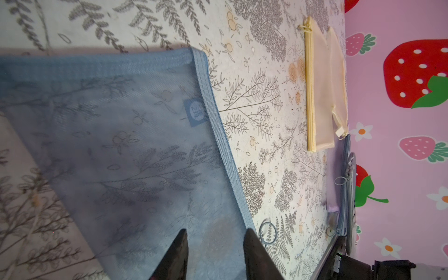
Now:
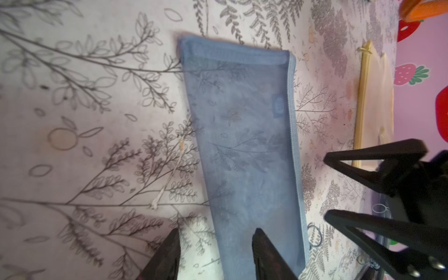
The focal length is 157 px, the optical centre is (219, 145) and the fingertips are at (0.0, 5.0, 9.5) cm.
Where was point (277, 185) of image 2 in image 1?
[212, 197]
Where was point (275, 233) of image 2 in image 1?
[219, 248]
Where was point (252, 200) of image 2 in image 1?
[176, 226]
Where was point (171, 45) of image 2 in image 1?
out of view
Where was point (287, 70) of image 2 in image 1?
[195, 70]
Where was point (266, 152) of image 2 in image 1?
[187, 167]
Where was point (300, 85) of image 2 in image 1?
[225, 81]
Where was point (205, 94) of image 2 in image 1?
[66, 126]
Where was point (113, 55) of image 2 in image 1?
out of view
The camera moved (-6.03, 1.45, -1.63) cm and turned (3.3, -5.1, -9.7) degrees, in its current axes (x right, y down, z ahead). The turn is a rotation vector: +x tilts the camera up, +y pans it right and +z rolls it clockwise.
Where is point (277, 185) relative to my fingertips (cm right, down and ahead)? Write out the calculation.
In image 1: (212, 197)
Lens distortion: small
With the camera's turn undone = (212, 197) rotated by (-3.3, 5.1, 9.7) degrees = (216, 206)
Parallax in x = 216 − 277 = -61 px
Pixels from centre = 216 − 219 = -3 px
Depth = (focal length × move right − pixels from centre × move ahead) ÷ parallax = (157 × (-6.03) − (-3) × (-1.63)) ÷ (-61) = (-946.71 − 4.89) ÷ (-61) = -951.6 ÷ (-61) = 15.6 cm
Right of the camera ≈ 5.8 cm
Down from the camera ≈ 3.7 cm
From the fingertips = (right, down, depth) − fingertips = (5.8, 3.7, 15.6) − (0.0, 5.0, 9.5) = (5.8, -1.3, 6.1) cm
If I closed now, would that point be between the fingertips? no
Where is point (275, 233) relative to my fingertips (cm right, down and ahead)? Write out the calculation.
In image 1: (219, 248)
Lens distortion: small
With the camera's turn undone = (219, 248) rotated by (-3.3, 5.1, 9.7) degrees = (214, 261)
Parallax in x = 214 − 275 = -61 px
Pixels from centre = 214 − 219 = -5 px
Depth = (focal length × move right − pixels from centre × move ahead) ÷ parallax = (157 × (-6.03) − (-5) × (-1.63)) ÷ (-61) = (-946.71 − 8.15) ÷ (-61) = -954.86 ÷ (-61) = 15.7 cm
Right of the camera ≈ 5.7 cm
Down from the camera ≈ 8.3 cm
From the fingertips = (right, down, depth) − fingertips = (5.7, 8.3, 15.7) − (0.0, 5.0, 9.5) = (5.7, 3.3, 6.2) cm
If I closed now, would that point be between the fingertips? no
